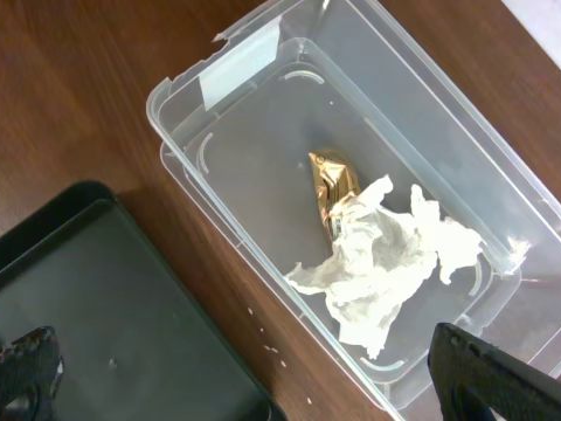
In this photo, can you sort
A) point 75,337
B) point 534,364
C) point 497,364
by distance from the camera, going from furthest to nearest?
point 75,337 → point 534,364 → point 497,364

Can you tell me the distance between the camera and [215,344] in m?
0.33

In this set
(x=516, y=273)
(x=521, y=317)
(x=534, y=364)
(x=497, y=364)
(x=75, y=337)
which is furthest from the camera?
(x=516, y=273)

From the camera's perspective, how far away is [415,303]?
36.3 cm

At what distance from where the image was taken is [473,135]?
0.987 feet

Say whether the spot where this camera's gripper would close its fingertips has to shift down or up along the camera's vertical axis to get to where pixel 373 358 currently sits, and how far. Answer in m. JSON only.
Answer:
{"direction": "down", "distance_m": 0.087}

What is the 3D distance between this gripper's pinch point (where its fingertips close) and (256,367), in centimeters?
26.5

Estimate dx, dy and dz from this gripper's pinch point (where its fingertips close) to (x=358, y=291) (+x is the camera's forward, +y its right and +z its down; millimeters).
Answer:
(202, 68, 28)

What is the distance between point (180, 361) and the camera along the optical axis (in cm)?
32.5

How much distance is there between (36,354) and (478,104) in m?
0.44

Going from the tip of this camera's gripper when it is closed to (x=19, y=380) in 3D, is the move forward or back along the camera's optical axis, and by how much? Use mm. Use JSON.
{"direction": "back", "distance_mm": 21}

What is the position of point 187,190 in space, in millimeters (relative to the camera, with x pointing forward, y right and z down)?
(348, -87, -19)

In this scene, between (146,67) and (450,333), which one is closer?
(450,333)

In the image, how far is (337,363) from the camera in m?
0.35

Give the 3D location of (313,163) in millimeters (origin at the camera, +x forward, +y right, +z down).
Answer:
(346, 29, -43)

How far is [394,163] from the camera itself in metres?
0.38

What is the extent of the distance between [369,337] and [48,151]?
1.075 ft

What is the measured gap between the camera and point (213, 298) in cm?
33.9

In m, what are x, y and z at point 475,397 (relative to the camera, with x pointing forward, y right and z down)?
(0.083, 0.041, 0.039)

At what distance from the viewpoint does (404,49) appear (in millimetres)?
294

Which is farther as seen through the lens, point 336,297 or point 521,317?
point 521,317

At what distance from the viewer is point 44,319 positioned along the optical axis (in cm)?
31.3

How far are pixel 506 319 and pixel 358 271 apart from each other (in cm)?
16.1

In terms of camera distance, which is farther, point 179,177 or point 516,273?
point 516,273

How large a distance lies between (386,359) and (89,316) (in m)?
0.27

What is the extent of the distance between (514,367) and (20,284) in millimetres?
365

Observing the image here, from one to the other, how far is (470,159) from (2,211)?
40.8cm
